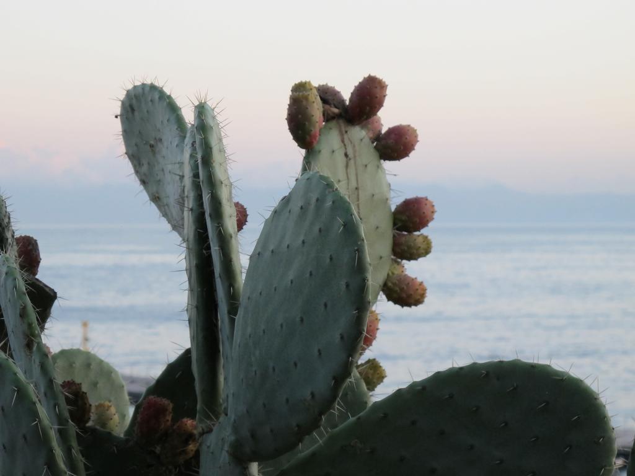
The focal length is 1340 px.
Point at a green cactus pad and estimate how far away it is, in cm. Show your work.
Position in the image: (218, 235)
Edges: (208, 105), (213, 410)
Apparent size = sqrt((213 - 208)^2 + (410 - 105)^2) = 305 px
True size ≈ 33.0 cm
Depth = focal length * true size / apparent size = 1340 * 33.0 / 305 = 145.0 cm
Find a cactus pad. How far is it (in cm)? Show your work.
Position in the image: (297, 320)
Edges: (264, 459), (330, 180)
Apparent size = sqrt((330 - 264)^2 + (459 - 180)^2) = 287 px
True size ≈ 29.1 cm
Depth = focal length * true size / apparent size = 1340 * 29.1 / 287 = 135.9 cm
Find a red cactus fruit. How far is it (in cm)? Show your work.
Position in the image: (305, 114)
Edges: (302, 81), (306, 148)
Apparent size = sqrt((306 - 302)^2 + (148 - 81)^2) = 67 px
True size ≈ 8.4 cm
Depth = focal length * true size / apparent size = 1340 * 8.4 / 67 = 168.0 cm
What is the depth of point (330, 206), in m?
1.33
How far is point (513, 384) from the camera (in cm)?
134.9
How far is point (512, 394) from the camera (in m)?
1.35
